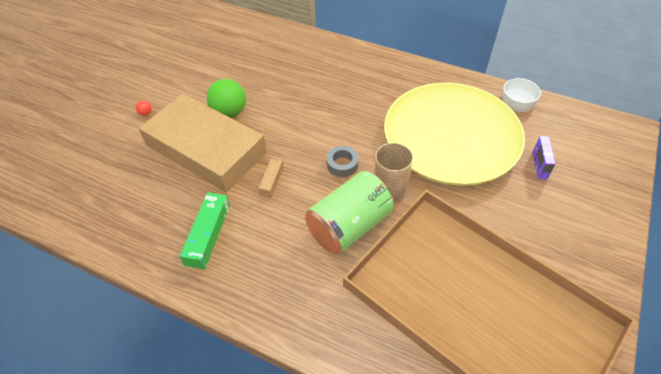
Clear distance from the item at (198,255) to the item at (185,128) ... 0.022 meters
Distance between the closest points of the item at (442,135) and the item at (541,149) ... 0.019 meters
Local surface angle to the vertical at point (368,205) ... 51 deg
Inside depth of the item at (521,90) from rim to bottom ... 0.021 meters
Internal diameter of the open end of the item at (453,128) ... 0.219 meters
